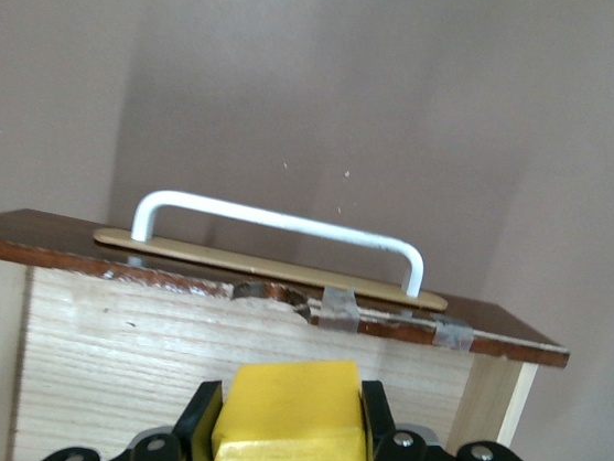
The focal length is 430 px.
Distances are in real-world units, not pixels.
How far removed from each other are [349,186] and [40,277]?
244mm

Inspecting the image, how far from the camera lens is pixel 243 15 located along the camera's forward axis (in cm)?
34.7

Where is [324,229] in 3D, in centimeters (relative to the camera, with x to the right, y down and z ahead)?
(1.0, 0.0, 24.1)

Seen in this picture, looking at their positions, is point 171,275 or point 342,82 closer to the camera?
point 171,275

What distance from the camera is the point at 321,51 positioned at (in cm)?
35.5

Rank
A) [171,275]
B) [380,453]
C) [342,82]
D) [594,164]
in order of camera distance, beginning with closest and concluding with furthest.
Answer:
[380,453]
[171,275]
[342,82]
[594,164]

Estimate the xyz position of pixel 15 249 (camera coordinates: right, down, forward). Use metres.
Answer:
(-0.132, 0.009, 0.196)

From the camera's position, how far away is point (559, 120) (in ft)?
1.236

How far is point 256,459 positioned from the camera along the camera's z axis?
0.413 feet

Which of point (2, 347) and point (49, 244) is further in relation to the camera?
point (2, 347)

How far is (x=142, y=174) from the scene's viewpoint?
0.371 m

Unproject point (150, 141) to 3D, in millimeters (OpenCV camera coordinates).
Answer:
(-132, -75, 365)

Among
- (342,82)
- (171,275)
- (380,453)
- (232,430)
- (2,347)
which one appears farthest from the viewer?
(342,82)

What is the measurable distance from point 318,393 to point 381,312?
0.267ft

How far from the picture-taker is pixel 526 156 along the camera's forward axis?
382 mm

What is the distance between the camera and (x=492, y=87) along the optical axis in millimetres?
368

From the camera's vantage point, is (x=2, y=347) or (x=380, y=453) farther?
(x=2, y=347)

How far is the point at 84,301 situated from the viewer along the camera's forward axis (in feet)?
0.886

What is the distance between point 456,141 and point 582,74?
12.3cm

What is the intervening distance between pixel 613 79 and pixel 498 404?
0.307m

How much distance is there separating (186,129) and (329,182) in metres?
0.129

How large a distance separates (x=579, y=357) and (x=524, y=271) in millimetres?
123

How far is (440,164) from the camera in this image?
0.381 metres
